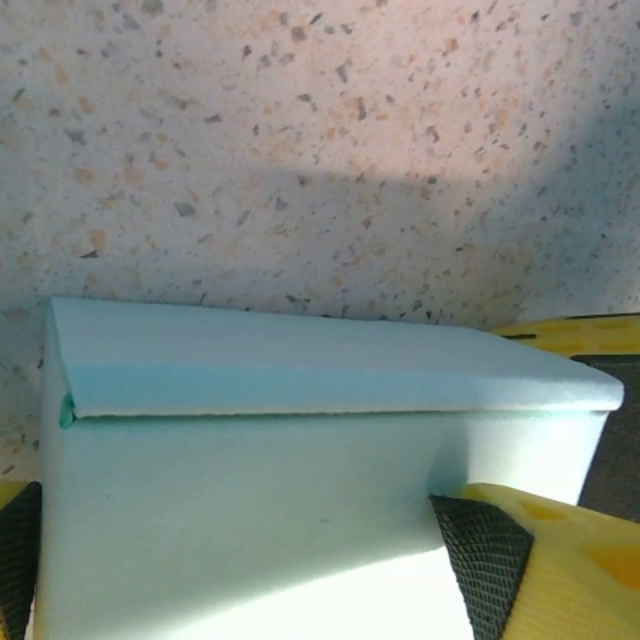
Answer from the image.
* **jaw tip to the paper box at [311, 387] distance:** 31mm
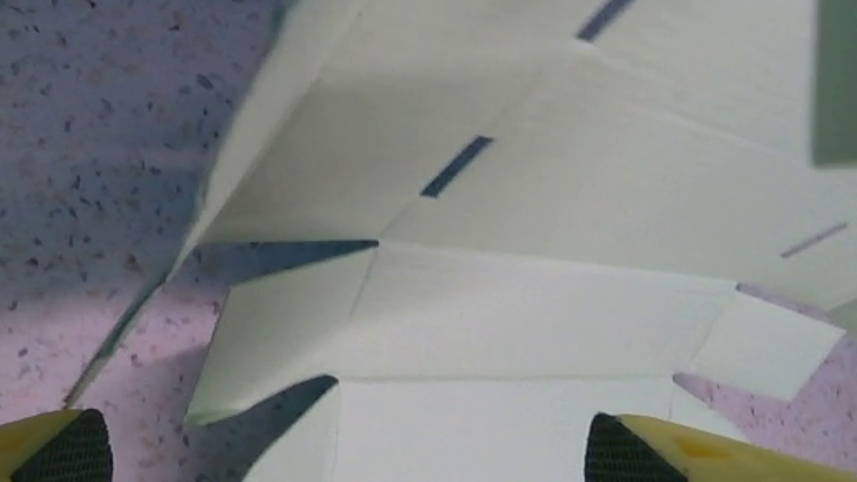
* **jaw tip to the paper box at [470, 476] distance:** 116mm
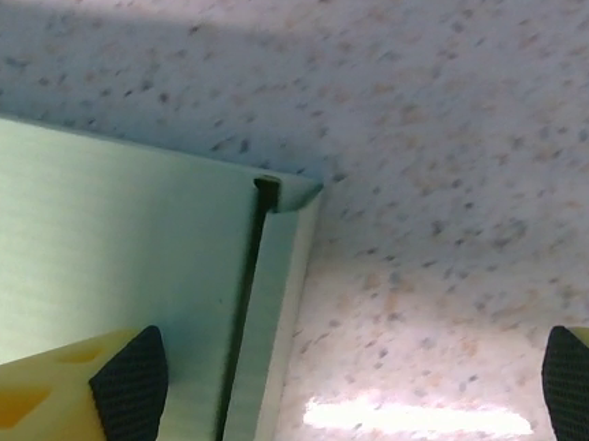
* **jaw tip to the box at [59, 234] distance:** 71mm
